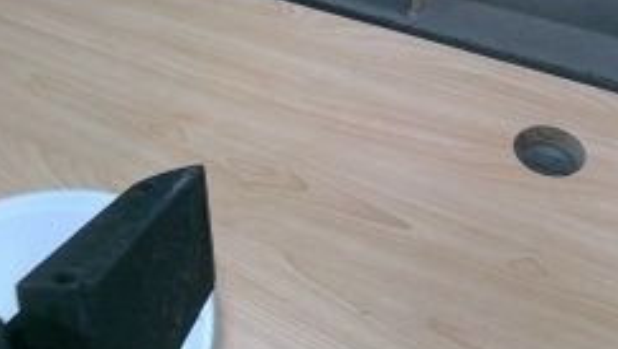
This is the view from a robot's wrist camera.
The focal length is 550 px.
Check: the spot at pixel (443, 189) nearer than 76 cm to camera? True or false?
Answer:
true
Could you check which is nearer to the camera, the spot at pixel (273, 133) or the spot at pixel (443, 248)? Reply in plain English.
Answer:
I'd say the spot at pixel (443, 248).
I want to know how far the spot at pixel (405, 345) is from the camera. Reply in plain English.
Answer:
About 28.6 cm from the camera.
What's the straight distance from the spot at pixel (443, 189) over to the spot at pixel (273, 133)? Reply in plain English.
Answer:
Estimated: 12.8 cm.
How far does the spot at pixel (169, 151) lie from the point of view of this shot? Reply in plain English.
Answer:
The depth is 39.5 cm.
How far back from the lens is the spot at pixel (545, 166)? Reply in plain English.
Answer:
36.0 cm or so.
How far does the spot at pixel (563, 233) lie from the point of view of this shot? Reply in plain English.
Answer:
The depth is 32.1 cm.
